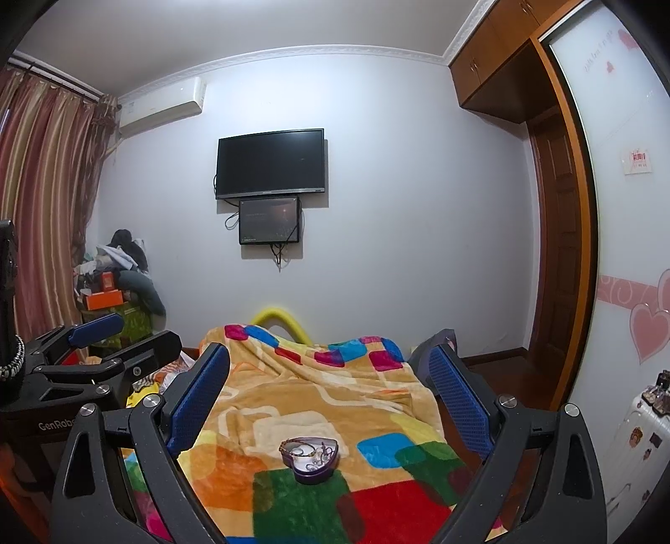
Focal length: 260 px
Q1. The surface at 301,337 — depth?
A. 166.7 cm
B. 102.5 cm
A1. A. 166.7 cm

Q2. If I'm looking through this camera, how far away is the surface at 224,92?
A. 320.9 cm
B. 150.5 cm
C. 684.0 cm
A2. B. 150.5 cm

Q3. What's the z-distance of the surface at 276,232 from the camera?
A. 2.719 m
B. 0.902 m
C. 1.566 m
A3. C. 1.566 m

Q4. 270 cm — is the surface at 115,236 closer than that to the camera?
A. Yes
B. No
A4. A. Yes

